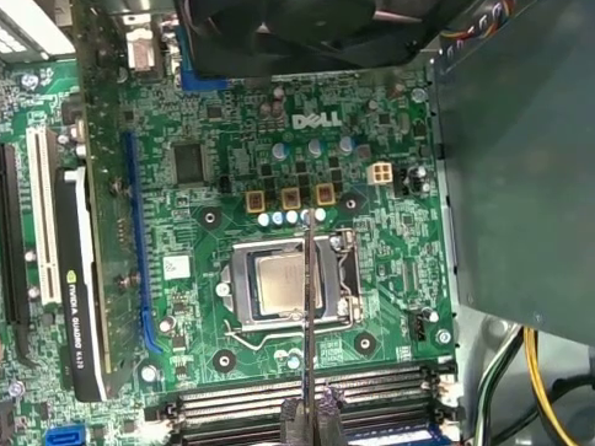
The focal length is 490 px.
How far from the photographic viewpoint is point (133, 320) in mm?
218

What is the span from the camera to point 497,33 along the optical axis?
0.698 feet

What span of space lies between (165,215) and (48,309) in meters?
0.076

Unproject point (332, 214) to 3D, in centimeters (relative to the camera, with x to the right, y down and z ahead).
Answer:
(1.8, -0.4, 26.0)

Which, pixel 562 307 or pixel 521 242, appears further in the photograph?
pixel 521 242

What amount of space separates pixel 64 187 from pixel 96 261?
3.1 cm

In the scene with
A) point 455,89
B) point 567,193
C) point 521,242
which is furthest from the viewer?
point 455,89

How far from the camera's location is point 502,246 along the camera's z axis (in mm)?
229

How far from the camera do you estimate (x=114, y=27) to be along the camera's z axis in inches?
8.75

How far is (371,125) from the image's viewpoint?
26.5 centimetres

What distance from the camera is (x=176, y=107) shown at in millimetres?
254

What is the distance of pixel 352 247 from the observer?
26.0 centimetres

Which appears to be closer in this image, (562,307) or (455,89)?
(562,307)

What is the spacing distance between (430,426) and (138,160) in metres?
0.205

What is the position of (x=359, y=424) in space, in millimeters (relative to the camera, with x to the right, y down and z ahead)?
(32, 105, 253)

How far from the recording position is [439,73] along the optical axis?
271 millimetres

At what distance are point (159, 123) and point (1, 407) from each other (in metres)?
0.162
